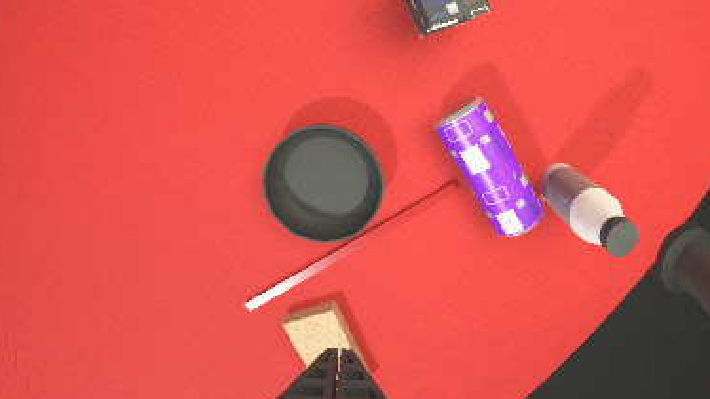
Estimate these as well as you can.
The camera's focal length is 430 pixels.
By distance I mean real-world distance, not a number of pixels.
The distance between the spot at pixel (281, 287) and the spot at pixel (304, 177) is 13.2 centimetres.
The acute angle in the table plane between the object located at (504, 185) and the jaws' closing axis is 55 deg.
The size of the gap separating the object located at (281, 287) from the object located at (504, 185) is 1.8 centimetres.
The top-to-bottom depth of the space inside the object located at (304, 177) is 2.7 centimetres.
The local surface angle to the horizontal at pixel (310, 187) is 0 deg.
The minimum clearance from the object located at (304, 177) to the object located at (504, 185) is 6.0 centimetres.
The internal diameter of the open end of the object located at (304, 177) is 11.3 centimetres.
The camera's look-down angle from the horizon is 71 deg.
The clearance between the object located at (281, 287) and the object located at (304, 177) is 1.6 centimetres.
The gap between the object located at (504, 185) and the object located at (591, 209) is 0.8 centimetres.
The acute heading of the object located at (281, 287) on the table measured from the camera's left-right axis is 34 deg.
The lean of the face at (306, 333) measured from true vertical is 90 deg.
